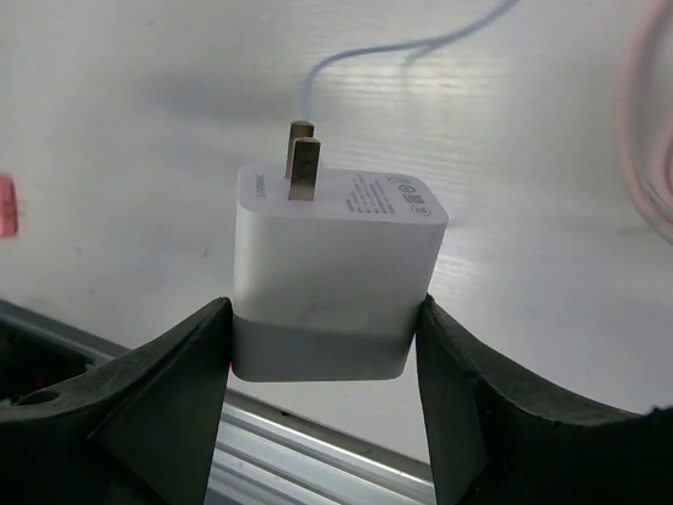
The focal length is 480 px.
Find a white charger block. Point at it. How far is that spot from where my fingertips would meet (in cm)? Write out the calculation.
Where the fingertips would meet: pixel (323, 308), depth ≈ 14.9 cm
White charger block: pixel (335, 266), depth ≈ 12.2 cm
Ahead = object depth − fingertip depth = 12.2 − 14.9 = -2.7 cm
Right of the fingertips ≈ 0.4 cm
Down from the fingertips ≈ -1.4 cm
Distance = √(ahead² + right² + down²) = √((-2.7)² + 0.4² + (-1.4)²) = 3.1 cm
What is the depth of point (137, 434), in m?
0.078
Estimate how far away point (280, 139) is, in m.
0.326
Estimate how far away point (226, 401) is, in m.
0.398
